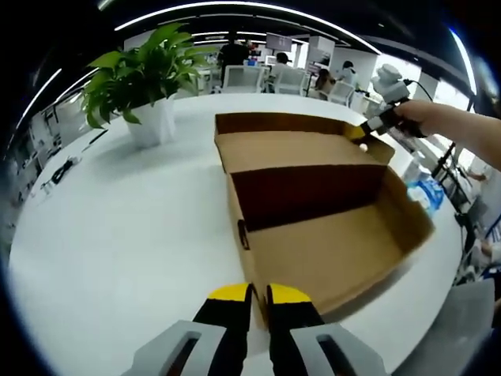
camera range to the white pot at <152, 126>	0.36 metres
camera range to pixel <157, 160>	0.35 metres
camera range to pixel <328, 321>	0.14 metres
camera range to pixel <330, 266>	0.17 metres
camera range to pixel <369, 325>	0.12 metres
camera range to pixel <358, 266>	0.17 metres
